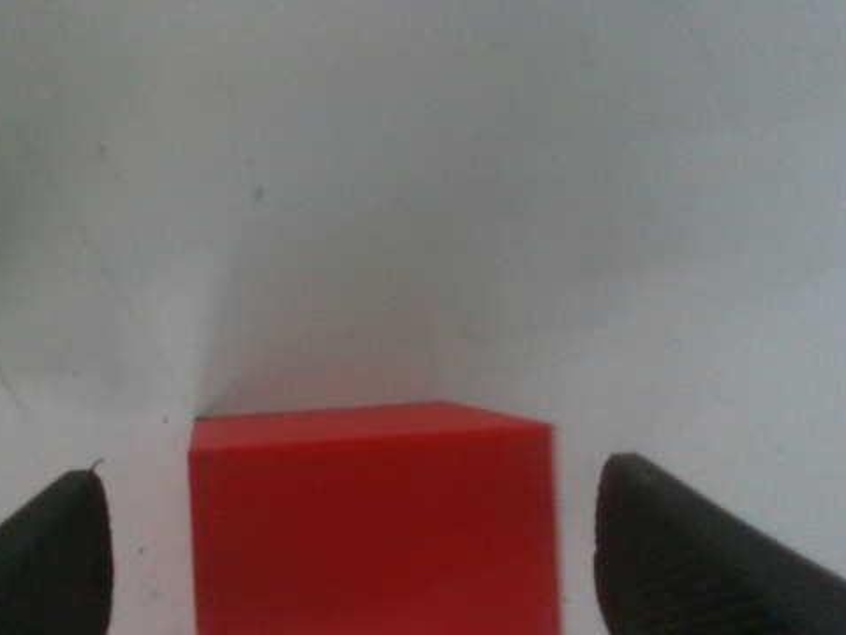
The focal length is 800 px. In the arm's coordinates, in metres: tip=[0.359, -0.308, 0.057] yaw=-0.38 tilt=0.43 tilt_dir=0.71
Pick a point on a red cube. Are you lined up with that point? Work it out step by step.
Red cube: at (371, 521)
Spot straight below the gripper: (352, 525)
Gap right in the picture ≈ 0.000 m
Gap up in the picture ≈ 0.003 m
Picture right, in the arm's axes = (cos(yaw), sin(yaw)) = (cos(-0.38), sin(-0.38)) = (0.929, -0.371)
Picture up, in the arm's axes = (-sin(yaw), cos(yaw)) = (0.371, 0.929)
Move = gap right × picture right + gap up × picture up = 0.000 × (0.929, -0.371) + 0.003 × (0.371, 0.929) = (0.001, 0.003) m
Target = tip + move = (0.359, -0.308) + (0.001, 0.003) = (0.360, -0.305) m
Distance to move = √(0.001² + 0.003²) = 0.003 m
Lined up (within 0.02 m)? 0.003 < 0.02, so yes
